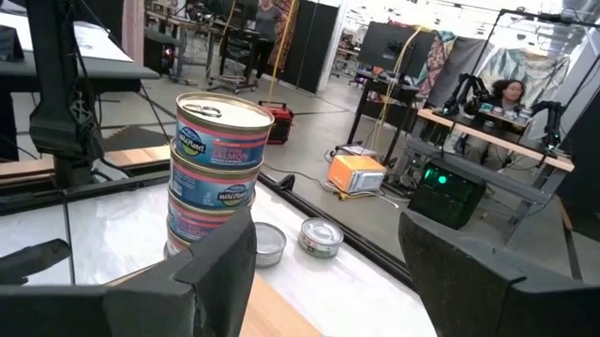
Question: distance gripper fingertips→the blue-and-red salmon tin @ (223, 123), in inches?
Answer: 6.7

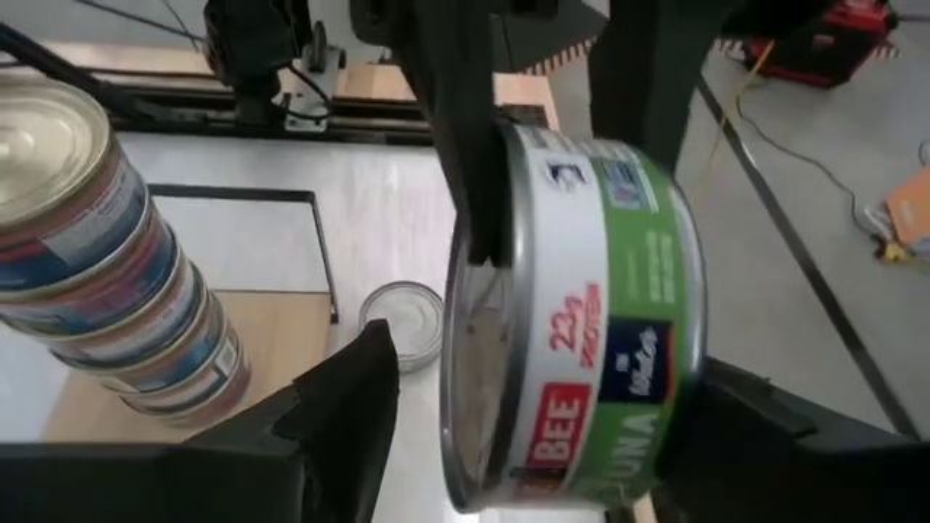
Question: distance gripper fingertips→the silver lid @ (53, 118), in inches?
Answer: 8.6

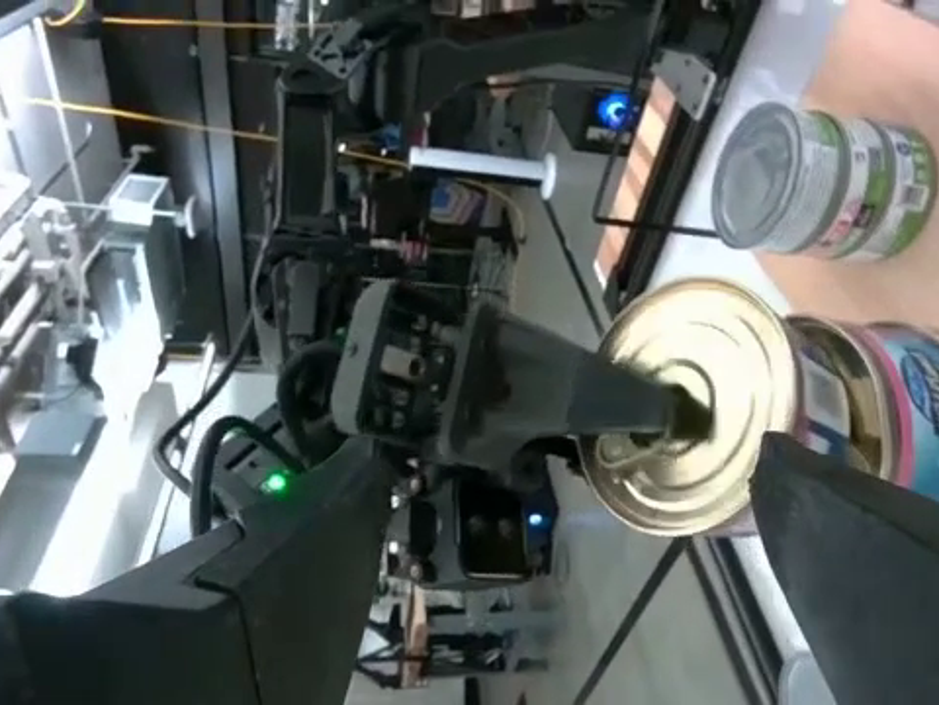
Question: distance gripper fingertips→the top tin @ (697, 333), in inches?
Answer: 4.9

